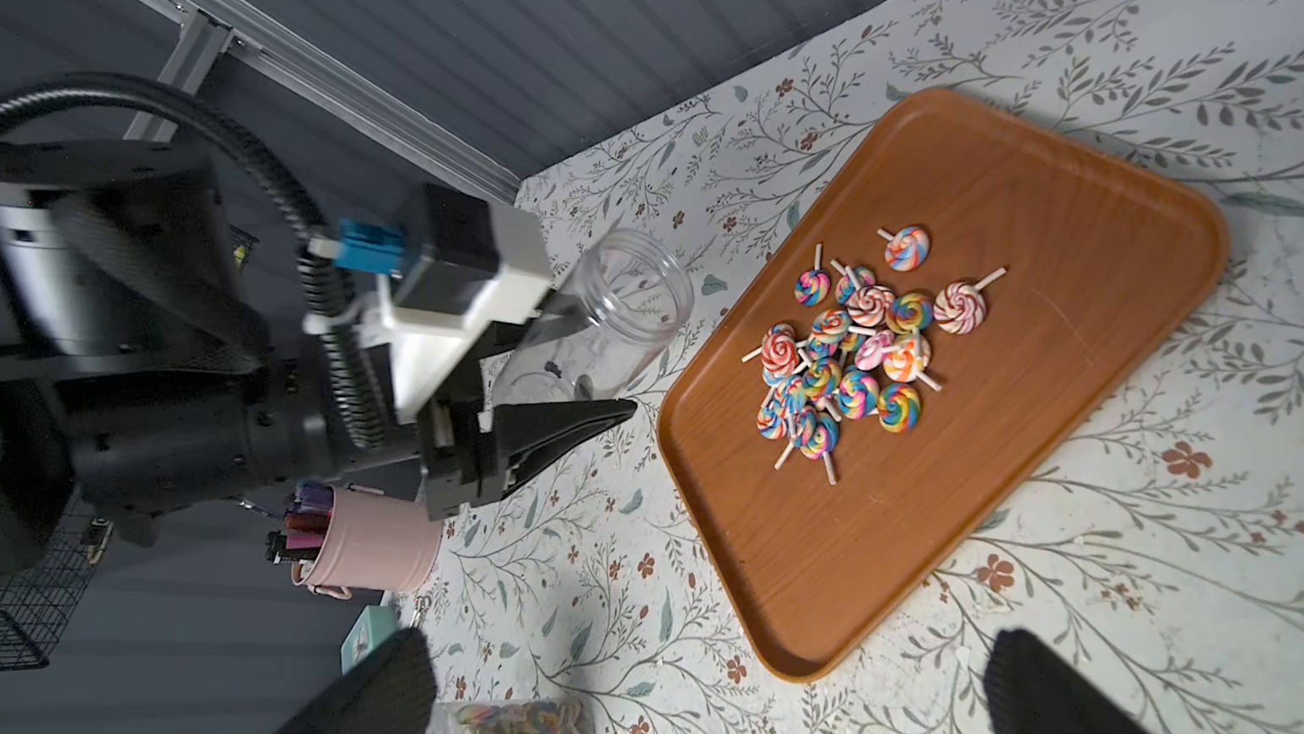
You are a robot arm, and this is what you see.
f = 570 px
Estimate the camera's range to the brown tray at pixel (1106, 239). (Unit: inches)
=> About 11.0 in
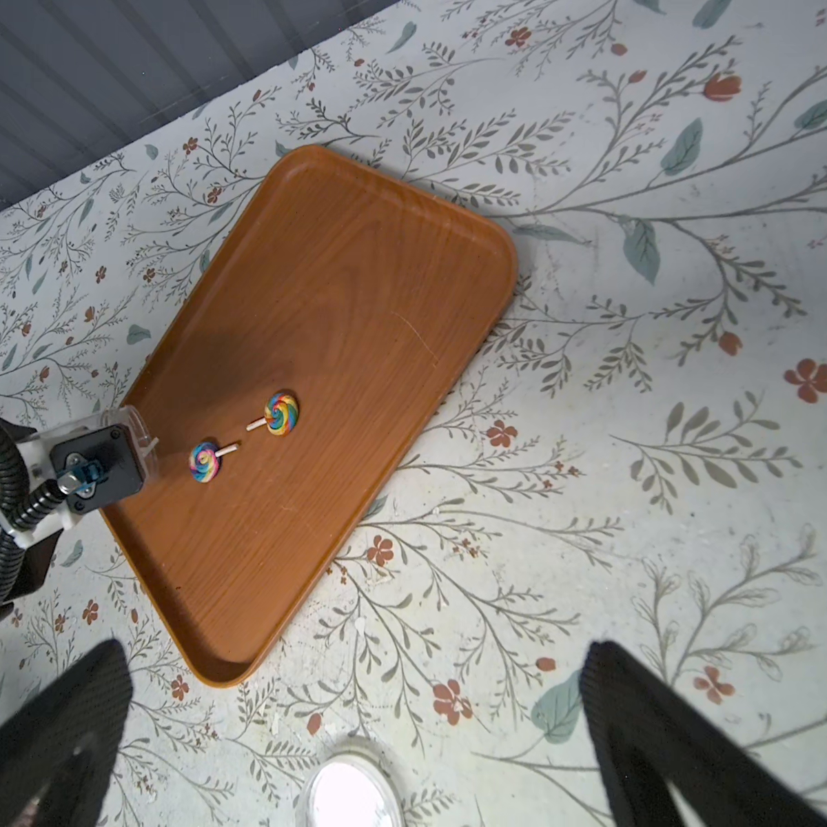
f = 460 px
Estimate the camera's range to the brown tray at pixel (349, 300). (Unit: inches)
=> About 12.1 in
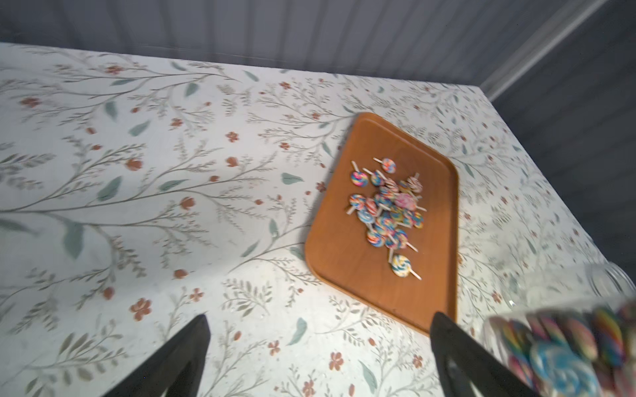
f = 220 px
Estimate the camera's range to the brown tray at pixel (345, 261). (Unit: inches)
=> About 11.3 in
